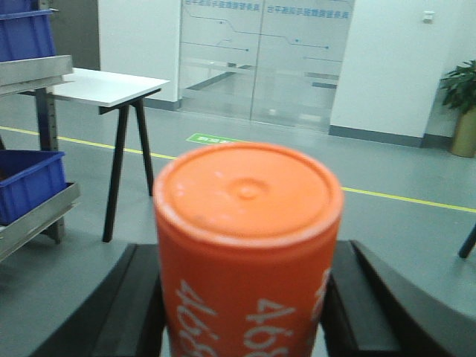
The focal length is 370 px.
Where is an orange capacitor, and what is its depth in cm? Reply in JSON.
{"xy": [250, 252], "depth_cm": 7.0}
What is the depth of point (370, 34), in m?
3.54
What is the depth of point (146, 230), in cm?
195.0
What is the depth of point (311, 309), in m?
0.08
